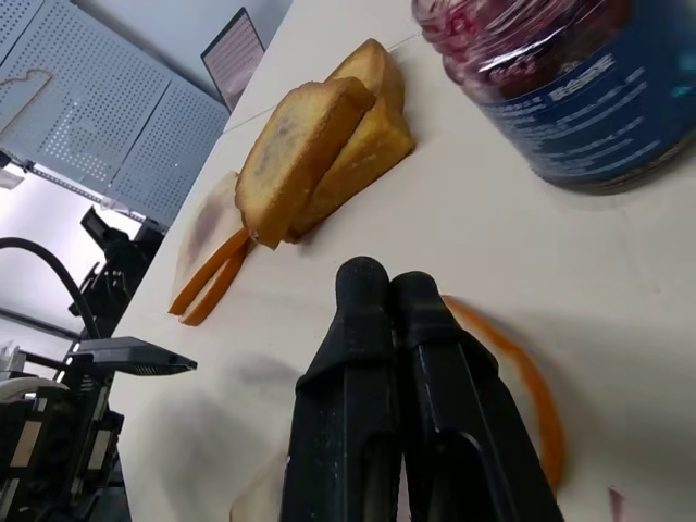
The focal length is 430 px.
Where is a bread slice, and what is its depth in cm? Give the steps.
Pixel: (308, 129)
Opposite edges: (245, 224), (343, 78)
Apparent size = √((343 - 245)² + (224 - 78)²) = 176 px
Physical size ≈ 11.0 cm
Depth = focal length · physical size / apparent size = 430 · 11.0 / 176 = 26.9 cm
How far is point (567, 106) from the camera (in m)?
0.112
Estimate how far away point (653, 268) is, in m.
0.119
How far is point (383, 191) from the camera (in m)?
0.241
